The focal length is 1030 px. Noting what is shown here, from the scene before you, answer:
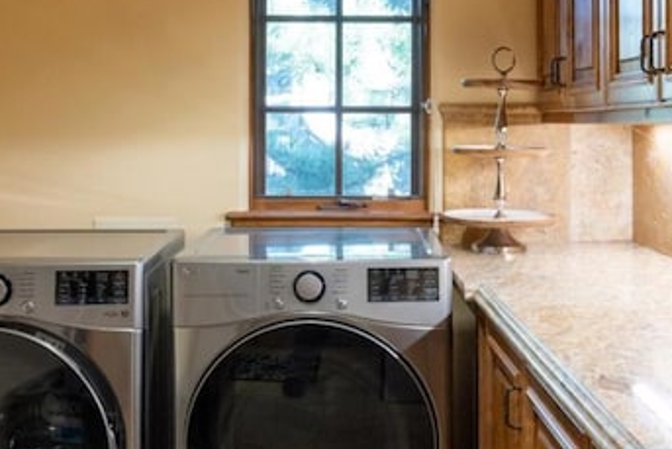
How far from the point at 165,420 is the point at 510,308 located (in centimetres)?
105

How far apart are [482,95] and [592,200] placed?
501 mm

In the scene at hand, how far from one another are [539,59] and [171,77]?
118 centimetres

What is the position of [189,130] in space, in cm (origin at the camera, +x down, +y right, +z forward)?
(-30, -48, 333)

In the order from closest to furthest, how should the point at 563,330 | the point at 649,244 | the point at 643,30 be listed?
1. the point at 563,330
2. the point at 643,30
3. the point at 649,244

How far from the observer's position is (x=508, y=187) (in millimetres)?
3394

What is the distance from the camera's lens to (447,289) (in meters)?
2.49

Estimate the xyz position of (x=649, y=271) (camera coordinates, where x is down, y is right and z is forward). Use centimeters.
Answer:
(13, 83, 276)

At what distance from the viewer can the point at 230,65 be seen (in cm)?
333

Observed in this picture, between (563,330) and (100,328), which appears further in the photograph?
(100,328)

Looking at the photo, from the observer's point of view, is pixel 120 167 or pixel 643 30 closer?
pixel 643 30

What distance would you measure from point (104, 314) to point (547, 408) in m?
1.12

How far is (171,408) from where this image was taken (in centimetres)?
264

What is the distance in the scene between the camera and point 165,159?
10.9ft

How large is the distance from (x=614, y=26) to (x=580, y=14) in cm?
33

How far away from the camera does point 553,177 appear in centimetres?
341

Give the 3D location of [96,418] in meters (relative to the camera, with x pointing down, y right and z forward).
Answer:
(0.46, -0.57, 2.39)

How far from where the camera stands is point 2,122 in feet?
10.9

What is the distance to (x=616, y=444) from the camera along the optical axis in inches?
51.5

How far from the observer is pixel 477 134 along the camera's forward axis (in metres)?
3.37

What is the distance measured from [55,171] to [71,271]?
3.22 ft

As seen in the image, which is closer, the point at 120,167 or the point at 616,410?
the point at 616,410

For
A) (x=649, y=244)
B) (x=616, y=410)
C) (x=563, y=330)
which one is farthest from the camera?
(x=649, y=244)
